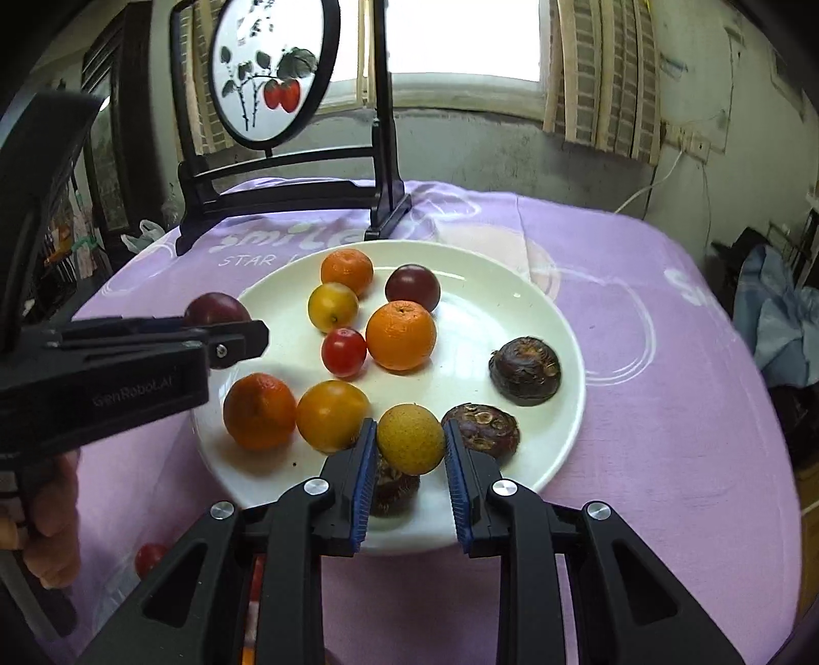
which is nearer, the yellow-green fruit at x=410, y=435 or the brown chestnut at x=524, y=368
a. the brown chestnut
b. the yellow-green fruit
b. the yellow-green fruit

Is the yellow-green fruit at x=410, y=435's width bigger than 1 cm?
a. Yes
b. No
a. Yes

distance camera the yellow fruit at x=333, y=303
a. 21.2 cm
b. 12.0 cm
a. 21.2 cm

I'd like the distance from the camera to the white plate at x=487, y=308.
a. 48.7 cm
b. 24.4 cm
b. 24.4 cm

